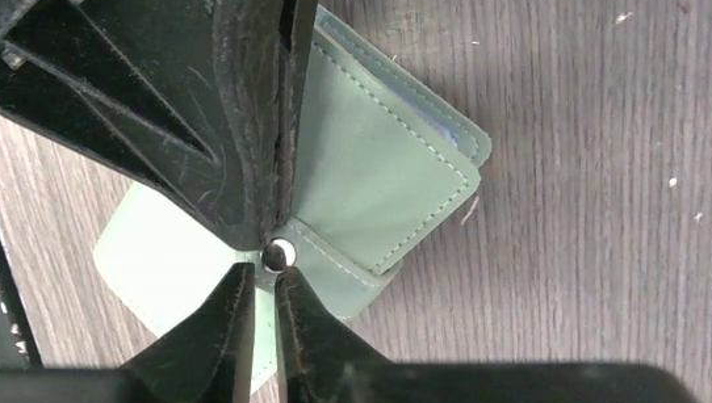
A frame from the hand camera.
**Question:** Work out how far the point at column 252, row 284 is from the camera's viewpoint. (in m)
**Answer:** 0.144 m

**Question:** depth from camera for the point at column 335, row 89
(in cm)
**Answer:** 13.8 cm

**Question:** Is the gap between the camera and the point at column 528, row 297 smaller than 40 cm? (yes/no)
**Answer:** yes

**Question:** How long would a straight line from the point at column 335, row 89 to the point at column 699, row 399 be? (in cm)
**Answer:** 14.1 cm

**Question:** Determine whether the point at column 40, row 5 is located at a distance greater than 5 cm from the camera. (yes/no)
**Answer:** yes

